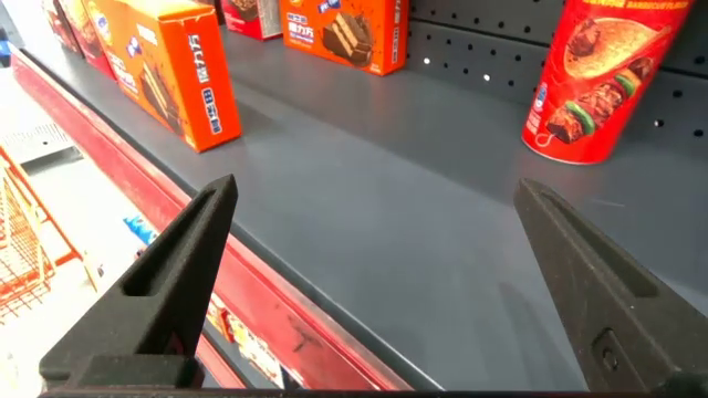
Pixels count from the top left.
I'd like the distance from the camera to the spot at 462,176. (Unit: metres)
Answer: 0.274 metres
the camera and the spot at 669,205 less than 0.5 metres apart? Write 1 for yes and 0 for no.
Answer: 1
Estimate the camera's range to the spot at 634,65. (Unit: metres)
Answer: 0.234 metres
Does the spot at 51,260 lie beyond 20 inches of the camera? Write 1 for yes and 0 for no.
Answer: 1
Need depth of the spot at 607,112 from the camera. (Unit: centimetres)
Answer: 25.7 centimetres
